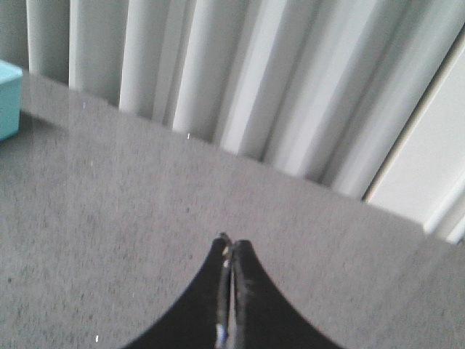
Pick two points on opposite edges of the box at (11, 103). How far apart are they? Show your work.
Real size ~ 11.0 cm
Edge pixels: (11, 64), (11, 134)
Size in pixels = 134 - 64 = 70 px
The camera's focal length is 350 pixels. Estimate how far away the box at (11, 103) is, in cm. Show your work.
Depth = focal length * real size / size in pixels = 350 * 11.0 / 70 = 55.0 cm
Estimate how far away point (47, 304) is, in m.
0.374
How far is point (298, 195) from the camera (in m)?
0.660
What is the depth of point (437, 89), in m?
0.575
